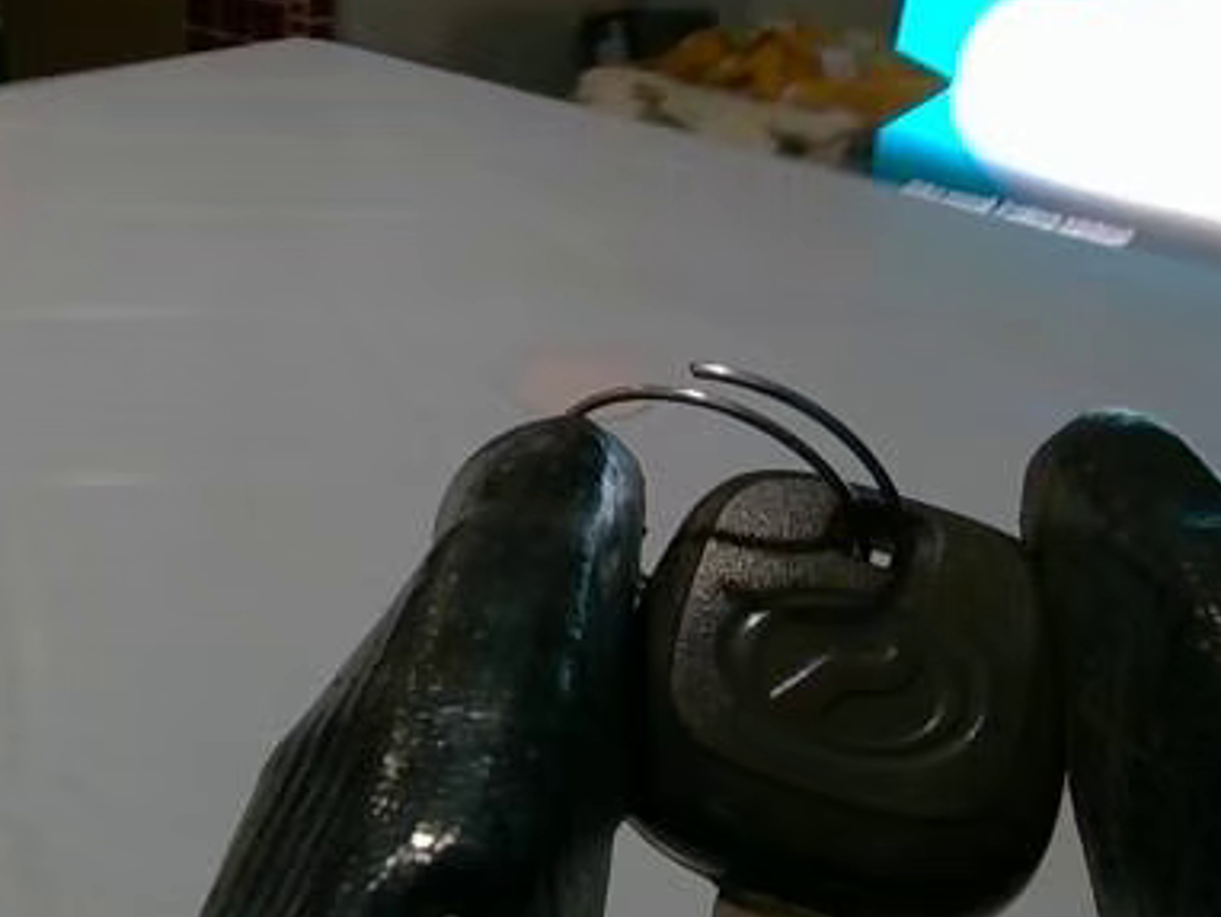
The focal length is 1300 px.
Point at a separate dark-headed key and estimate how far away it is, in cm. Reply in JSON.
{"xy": [851, 762], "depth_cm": 8.2}
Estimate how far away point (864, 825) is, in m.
0.080
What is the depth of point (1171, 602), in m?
0.075
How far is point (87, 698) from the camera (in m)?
0.241
